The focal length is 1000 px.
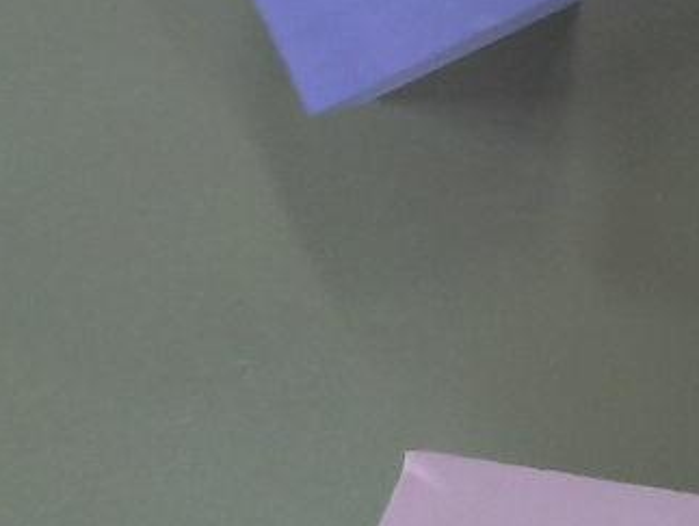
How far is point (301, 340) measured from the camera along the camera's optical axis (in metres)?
0.293

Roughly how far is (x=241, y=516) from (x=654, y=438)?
4.88 inches

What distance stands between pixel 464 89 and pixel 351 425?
0.337 feet

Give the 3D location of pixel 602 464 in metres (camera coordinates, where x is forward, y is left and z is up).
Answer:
(0.284, -0.072, -0.058)

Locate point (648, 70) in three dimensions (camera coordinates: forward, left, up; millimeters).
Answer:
(257, -78, 51)

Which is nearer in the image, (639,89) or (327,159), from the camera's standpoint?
(639,89)

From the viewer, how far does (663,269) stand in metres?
0.268

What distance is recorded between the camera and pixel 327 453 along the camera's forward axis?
0.300 metres

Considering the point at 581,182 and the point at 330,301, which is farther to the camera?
the point at 330,301

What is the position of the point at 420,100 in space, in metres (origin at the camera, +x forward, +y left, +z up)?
(0.272, -0.019, 0.044)

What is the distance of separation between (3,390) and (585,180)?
0.183 m

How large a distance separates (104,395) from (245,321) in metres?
0.049

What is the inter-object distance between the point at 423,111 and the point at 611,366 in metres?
0.089

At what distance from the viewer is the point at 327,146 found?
28.1 cm

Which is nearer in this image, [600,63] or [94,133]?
[600,63]

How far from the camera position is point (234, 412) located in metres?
0.301

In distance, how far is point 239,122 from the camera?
0.940 feet

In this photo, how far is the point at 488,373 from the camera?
286 mm

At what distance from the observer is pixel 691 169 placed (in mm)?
260

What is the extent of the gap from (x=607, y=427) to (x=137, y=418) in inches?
5.40

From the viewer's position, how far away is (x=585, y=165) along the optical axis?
266mm
